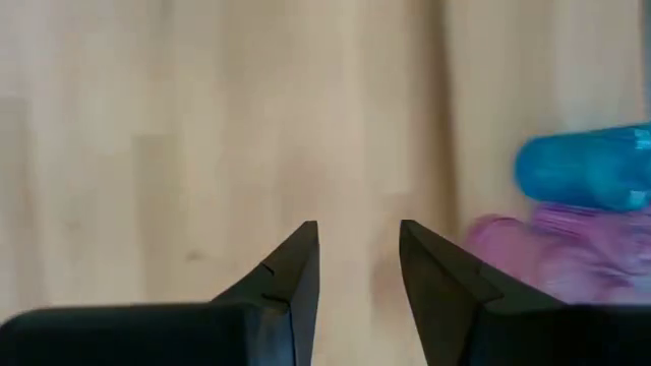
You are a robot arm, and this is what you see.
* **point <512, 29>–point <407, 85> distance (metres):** 0.105
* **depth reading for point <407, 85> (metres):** 0.345
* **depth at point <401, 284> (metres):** 0.355
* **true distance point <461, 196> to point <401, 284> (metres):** 0.114
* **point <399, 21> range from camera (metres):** 0.342
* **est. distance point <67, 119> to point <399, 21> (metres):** 0.344
